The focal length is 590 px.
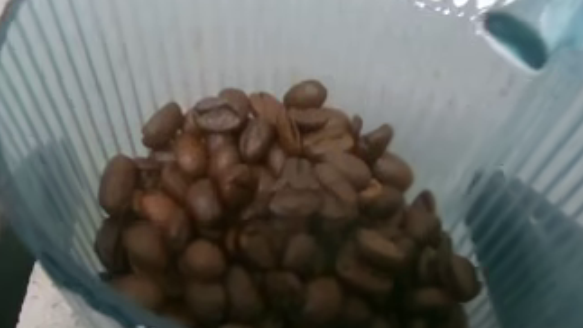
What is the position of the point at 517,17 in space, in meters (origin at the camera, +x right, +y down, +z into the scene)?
(0.042, -0.027, 0.119)

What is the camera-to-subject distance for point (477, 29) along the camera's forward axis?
12.7 cm

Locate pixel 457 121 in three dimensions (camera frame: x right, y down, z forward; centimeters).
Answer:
(3.6, -0.9, 13.5)

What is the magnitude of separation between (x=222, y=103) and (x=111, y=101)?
0.077ft

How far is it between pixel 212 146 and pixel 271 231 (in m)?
0.02

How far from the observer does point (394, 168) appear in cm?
13.4

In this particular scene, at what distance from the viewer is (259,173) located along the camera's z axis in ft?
0.40

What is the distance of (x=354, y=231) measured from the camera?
117mm

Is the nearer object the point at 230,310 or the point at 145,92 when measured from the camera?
the point at 230,310

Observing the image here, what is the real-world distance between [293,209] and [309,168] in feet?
0.04

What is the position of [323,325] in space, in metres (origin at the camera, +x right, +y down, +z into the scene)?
(0.006, 0.030, 0.107)

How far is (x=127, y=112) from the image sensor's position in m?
0.12

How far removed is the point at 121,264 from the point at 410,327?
0.187 feet

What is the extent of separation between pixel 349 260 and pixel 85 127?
0.191 feet

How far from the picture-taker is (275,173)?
0.398ft

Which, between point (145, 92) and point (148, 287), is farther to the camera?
point (145, 92)

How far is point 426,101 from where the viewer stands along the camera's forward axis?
0.14 metres

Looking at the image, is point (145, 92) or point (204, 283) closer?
point (204, 283)

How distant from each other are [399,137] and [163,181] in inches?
2.32

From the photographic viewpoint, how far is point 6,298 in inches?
3.62

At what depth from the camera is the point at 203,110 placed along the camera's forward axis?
0.12m
